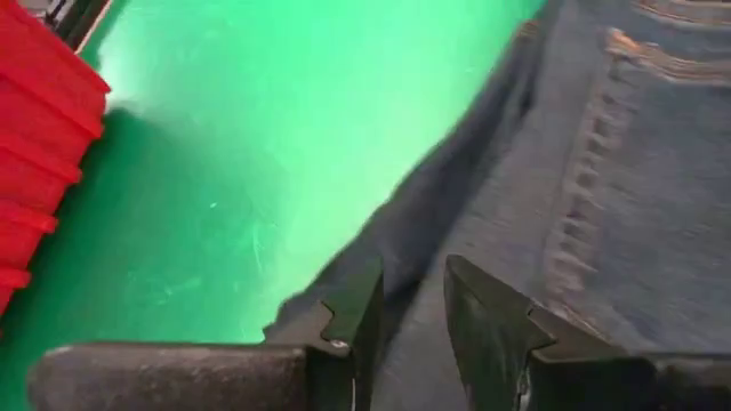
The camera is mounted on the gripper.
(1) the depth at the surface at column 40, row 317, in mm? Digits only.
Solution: 206
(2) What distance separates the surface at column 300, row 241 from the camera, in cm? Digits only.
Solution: 20.3
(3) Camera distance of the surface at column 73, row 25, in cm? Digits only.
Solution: 29.8
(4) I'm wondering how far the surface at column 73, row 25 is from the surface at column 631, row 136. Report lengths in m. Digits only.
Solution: 0.402
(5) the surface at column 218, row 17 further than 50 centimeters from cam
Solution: nope
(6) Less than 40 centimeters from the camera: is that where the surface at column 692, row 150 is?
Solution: yep
